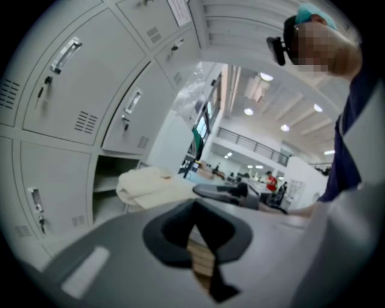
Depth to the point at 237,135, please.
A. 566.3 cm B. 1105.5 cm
A
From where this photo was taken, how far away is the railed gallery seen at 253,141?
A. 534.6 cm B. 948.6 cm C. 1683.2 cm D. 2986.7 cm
A
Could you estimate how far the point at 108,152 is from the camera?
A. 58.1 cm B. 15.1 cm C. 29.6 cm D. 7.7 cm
C
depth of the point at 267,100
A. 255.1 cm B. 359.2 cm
B
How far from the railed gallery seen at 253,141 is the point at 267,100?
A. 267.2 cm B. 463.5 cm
A
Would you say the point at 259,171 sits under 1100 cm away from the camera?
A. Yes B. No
A
